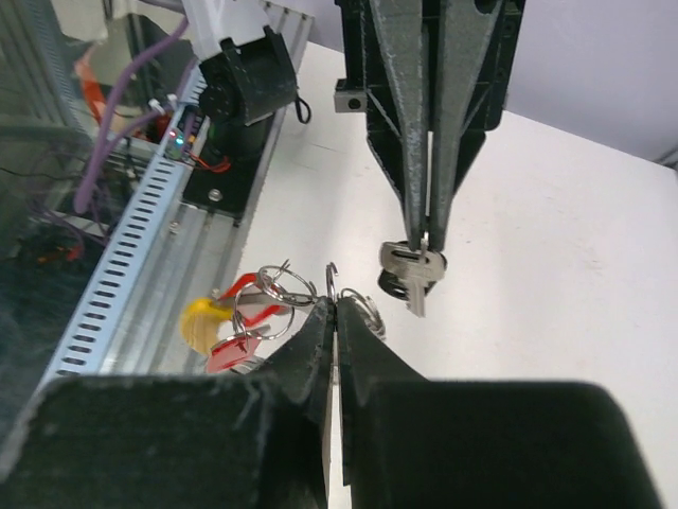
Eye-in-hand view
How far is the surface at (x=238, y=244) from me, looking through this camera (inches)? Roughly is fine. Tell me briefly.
18 inches or so.
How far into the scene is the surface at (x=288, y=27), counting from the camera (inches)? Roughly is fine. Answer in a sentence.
Its depth is about 25 inches.
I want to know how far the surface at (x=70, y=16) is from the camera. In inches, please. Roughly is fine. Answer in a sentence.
Its depth is about 28 inches.
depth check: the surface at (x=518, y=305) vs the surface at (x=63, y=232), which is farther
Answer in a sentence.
My answer is the surface at (x=518, y=305).
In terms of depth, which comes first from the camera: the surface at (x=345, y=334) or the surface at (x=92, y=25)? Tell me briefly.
Closer: the surface at (x=345, y=334)
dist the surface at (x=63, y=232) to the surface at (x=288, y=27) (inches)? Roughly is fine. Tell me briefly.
18 inches
